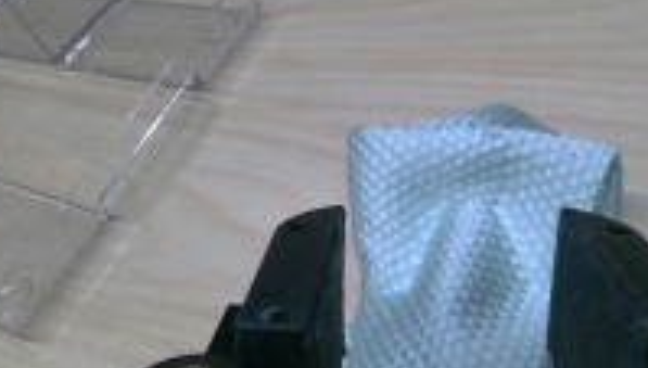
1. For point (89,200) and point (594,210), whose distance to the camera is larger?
point (89,200)
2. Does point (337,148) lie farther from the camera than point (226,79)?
nope
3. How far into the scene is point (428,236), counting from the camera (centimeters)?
16.2
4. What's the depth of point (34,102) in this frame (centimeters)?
29.2
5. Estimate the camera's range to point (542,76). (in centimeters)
21.0
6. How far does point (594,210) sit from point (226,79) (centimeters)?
15.5
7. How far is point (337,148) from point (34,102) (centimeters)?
14.1
